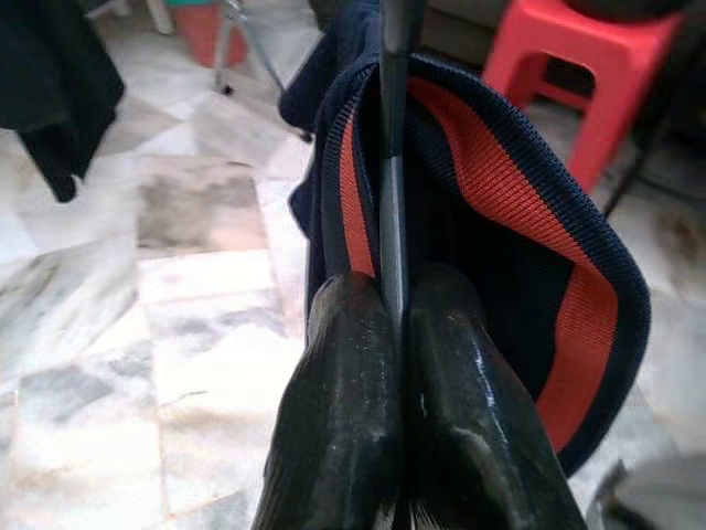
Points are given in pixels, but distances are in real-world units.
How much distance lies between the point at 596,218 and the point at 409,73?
44mm

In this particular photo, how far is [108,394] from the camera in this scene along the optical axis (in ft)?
2.880

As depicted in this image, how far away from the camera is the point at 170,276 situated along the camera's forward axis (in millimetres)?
1026

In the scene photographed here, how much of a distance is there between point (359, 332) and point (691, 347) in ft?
3.605

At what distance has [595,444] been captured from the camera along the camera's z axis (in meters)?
0.109

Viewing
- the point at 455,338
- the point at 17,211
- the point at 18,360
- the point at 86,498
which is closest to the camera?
the point at 455,338

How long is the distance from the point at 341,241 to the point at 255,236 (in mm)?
1011

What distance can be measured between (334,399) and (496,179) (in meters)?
0.053

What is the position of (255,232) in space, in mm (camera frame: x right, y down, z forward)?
(-252, -74, 1088)

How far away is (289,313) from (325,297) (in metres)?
0.901

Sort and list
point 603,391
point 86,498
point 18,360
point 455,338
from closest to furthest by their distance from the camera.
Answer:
point 455,338
point 603,391
point 86,498
point 18,360

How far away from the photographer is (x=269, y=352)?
0.919m

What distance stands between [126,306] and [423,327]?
1.061 metres

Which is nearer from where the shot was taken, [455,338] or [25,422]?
[455,338]

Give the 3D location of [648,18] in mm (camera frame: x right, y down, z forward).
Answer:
(543, -460, 838)

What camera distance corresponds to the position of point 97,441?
2.725 ft

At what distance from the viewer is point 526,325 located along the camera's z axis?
0.107 metres

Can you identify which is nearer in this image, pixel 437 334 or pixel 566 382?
pixel 437 334

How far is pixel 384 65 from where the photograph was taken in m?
0.080

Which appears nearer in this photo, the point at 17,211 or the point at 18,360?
the point at 18,360

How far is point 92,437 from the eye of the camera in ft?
2.734

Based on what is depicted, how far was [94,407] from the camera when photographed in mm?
864

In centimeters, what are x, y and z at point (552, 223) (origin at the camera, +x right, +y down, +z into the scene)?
(3.6, -0.7, 8.3)
